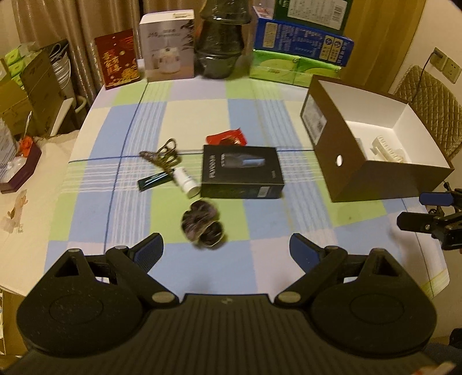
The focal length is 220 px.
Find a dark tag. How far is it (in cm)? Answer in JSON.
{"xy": [153, 181], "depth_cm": 34.3}
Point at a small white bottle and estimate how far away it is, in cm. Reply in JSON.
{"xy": [186, 182], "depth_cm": 32.8}
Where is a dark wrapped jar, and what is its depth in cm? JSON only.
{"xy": [221, 43], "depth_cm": 45.1}
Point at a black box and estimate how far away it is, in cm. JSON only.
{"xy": [242, 172], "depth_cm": 32.4}
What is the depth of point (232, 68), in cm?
53.8
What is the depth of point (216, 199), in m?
0.342
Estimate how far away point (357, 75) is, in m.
0.745
